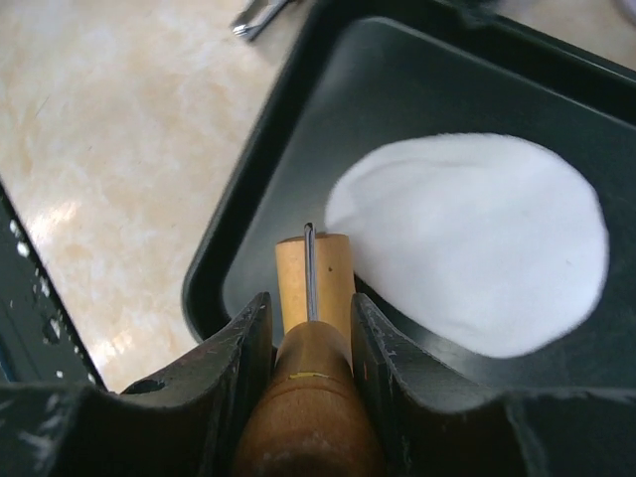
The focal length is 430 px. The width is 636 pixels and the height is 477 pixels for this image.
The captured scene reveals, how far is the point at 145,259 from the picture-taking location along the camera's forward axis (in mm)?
297

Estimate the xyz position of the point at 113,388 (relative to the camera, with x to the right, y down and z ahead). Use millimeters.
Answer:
(-147, 107, 308)

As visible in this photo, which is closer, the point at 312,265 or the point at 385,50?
the point at 312,265

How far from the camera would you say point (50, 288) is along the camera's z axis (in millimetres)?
316

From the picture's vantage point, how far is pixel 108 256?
303 millimetres

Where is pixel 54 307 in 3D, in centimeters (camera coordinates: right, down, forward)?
(-19.3, 5.0, 31.4)

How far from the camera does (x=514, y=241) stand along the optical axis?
0.761 ft

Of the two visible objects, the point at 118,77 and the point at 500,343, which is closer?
the point at 500,343

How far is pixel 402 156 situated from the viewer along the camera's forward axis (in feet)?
0.818

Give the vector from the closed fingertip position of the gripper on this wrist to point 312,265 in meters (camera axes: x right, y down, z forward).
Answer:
(-0.001, -0.009, 0.052)

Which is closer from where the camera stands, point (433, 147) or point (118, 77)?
point (433, 147)

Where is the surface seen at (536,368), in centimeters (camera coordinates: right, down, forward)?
(12.6, 7.5, 24.3)

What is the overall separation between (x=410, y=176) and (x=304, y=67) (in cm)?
9.1

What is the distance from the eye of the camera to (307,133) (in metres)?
0.266

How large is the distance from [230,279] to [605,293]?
22.3 cm

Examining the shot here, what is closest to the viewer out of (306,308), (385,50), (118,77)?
(306,308)

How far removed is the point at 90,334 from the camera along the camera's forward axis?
310mm

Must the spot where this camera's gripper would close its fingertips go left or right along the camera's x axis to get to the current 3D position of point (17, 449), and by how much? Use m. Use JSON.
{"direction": "left", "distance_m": 0.020}

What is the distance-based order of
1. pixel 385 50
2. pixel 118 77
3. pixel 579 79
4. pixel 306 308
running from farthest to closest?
1. pixel 118 77
2. pixel 385 50
3. pixel 579 79
4. pixel 306 308

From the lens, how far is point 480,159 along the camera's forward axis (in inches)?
9.28

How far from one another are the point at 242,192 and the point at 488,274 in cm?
15.0

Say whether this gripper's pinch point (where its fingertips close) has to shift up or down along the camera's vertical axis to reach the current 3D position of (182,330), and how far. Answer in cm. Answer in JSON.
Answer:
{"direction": "down", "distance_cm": 4.1}

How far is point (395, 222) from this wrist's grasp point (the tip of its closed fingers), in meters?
0.116

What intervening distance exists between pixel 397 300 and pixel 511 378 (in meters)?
0.079

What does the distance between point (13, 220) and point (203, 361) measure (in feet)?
1.019

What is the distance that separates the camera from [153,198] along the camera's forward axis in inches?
11.51

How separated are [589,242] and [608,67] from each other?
8.9 cm
